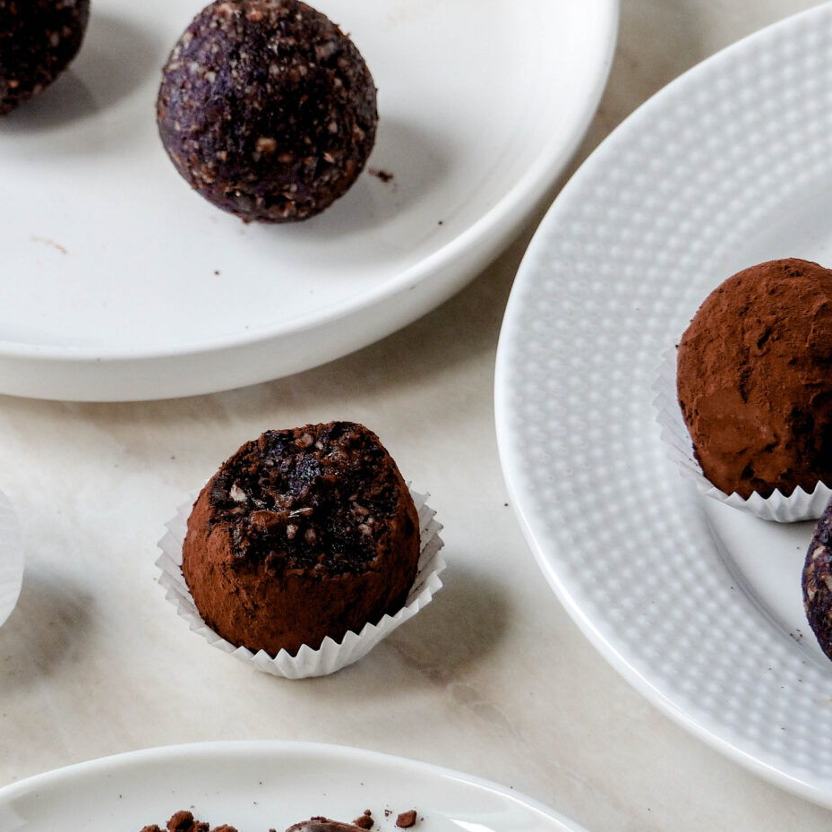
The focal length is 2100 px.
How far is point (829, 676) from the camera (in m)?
0.30
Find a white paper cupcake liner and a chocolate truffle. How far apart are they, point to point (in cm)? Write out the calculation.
White paper cupcake liner: pixel (328, 647), depth ≈ 30.1 cm
Chocolate truffle: pixel (301, 539), depth ≈ 29.6 cm
Offset across the image ≈ 1.6 cm
Depth offset = 30.1 - 29.6 = 0.5 cm
Straight-line distance = √(offset across the image² + depth offset²) = √(1.6² + 0.5²) = 1.7 cm
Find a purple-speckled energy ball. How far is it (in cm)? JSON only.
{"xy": [269, 107], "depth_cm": 32.2}
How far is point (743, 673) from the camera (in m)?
0.29
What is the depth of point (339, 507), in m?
0.30
